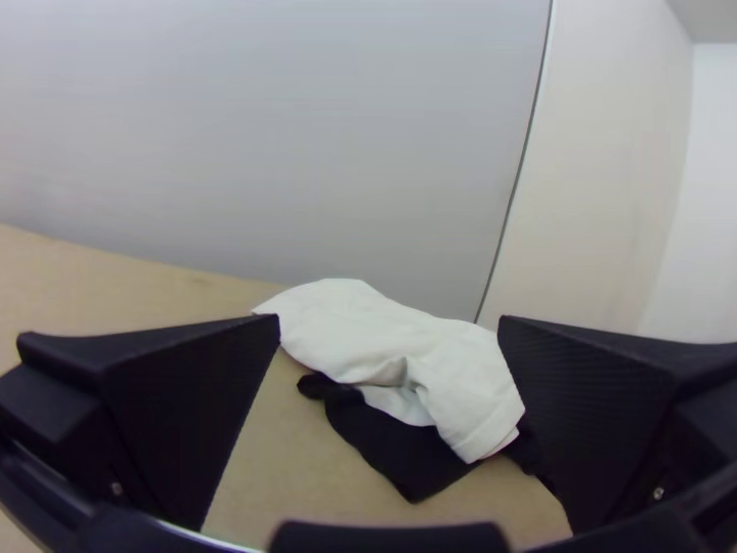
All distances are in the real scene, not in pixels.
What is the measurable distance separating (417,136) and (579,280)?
0.539 metres

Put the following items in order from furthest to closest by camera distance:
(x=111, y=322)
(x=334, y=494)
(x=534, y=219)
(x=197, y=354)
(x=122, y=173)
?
(x=534, y=219) > (x=122, y=173) > (x=111, y=322) > (x=334, y=494) > (x=197, y=354)

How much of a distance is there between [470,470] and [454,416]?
0.055 m

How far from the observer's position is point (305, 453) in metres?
0.247

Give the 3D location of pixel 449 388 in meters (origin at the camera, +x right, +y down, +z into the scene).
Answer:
(0.064, 0.092, 0.271)

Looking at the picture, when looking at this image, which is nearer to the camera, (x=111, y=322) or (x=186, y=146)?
(x=111, y=322)

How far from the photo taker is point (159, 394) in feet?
0.179

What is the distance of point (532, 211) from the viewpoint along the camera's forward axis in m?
0.738

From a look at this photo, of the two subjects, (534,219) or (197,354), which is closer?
(197,354)

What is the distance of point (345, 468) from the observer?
0.791 ft

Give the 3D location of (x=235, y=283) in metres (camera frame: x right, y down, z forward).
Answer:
(-0.204, 0.014, 0.516)

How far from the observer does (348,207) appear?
2.064 feet

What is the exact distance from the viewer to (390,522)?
0.197 m

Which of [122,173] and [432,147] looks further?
[432,147]

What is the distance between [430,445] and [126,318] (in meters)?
0.338

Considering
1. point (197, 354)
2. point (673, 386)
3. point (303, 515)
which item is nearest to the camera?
point (673, 386)

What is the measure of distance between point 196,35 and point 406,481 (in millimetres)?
660

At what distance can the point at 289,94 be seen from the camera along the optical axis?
52.1 centimetres

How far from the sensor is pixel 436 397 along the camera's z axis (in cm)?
26.4

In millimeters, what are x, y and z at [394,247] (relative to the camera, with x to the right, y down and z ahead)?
(51, -57, 689)

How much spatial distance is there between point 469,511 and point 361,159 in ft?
1.827

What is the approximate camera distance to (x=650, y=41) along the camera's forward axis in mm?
527

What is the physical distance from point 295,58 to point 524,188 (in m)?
0.559
